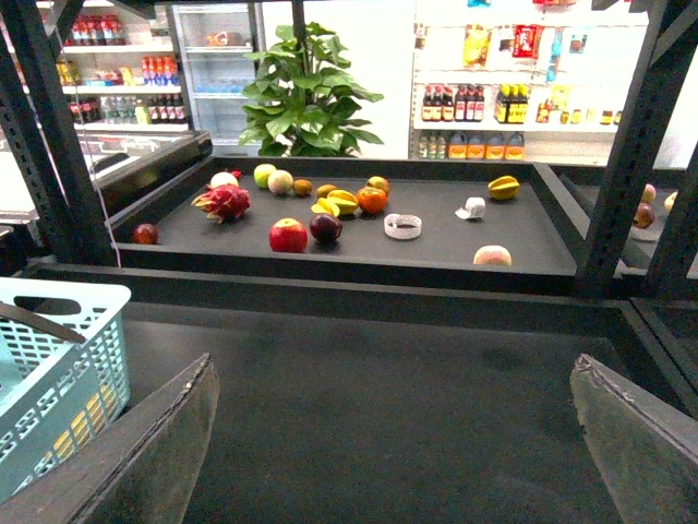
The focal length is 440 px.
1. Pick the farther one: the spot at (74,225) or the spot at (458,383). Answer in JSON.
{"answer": "spot at (74,225)"}
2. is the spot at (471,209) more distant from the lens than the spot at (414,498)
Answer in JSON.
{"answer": true}
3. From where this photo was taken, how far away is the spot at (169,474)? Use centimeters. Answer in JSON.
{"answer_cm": 7.9}
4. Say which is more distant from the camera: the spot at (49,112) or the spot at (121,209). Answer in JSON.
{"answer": "spot at (121,209)"}
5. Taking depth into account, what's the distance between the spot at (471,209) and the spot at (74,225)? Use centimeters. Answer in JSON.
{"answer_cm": 98.1}
